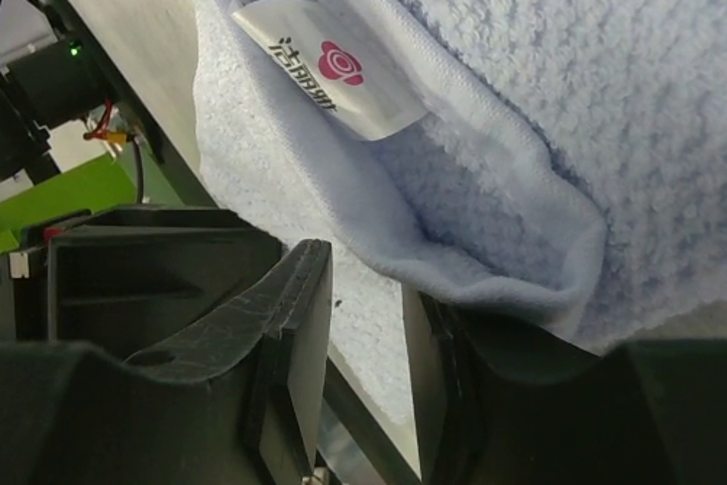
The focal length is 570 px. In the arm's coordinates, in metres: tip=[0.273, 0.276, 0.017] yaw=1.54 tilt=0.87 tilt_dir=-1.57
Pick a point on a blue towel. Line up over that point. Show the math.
Blue towel: at (487, 246)
Going straight down, the gripper lands at: (397, 217)
Error right in the picture ≈ 0.032 m
Error up in the picture ≈ 0.033 m, after correcting for the viewing angle (in raw pixels, the point is below the landing spot)
Picture right, in the arm's axes = (cos(yaw), sin(yaw)) = (cos(1.54), sin(1.54)) = (0.031, 1.000)
Picture up, in the arm's axes = (-sin(yaw), cos(yaw)) = (-1.000, 0.031)
Move = error right · picture right + error up · picture up = 0.032 · (0.031, 1.000) + 0.033 · (-1.000, 0.031) = (-0.032, 0.033) m
Target = tip + move = (0.273, 0.276) + (-0.032, 0.033) = (0.241, 0.309) m
Distance to move = √((-0.032)² + 0.033²) = 0.046 m
Lined up already (within 0.02 m)? 0.046 ≥ 0.02, so no
